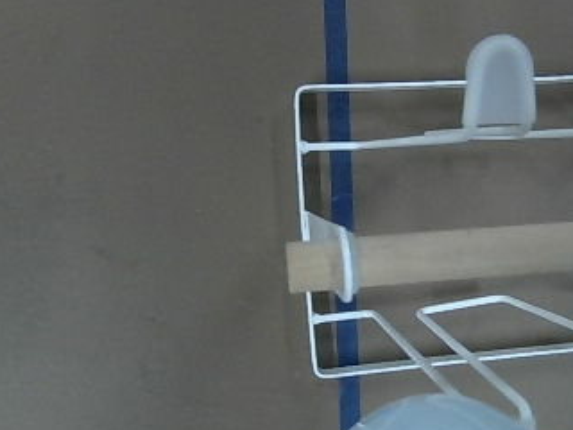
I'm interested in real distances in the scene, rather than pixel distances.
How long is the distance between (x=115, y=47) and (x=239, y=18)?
5.5 centimetres

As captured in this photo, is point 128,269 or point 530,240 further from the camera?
point 128,269

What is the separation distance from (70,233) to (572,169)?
0.233m

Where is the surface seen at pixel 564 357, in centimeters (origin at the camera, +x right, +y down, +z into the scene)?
(13.5, 6.9, 38.9)

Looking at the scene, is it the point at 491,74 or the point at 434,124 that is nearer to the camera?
the point at 491,74

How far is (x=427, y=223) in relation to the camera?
1.268 ft

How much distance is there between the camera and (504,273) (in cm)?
21.2

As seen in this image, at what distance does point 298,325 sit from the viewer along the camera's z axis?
387mm

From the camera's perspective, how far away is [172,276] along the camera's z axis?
38.6cm

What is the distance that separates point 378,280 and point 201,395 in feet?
0.651

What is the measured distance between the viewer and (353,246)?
0.211 m

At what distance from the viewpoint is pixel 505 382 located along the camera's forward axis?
0.390 m

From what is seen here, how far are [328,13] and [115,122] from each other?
0.351 feet

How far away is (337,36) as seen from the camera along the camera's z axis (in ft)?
1.260

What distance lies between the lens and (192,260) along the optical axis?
1.266 feet

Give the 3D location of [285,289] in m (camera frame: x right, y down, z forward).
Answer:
(0.000, 0.034, 0.387)

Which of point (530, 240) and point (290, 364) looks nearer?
point (530, 240)

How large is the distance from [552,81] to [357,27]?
3.74 inches

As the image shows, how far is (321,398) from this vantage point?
0.389 m

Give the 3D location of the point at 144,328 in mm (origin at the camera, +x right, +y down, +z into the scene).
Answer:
(-64, 52, 387)

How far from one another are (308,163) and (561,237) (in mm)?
185
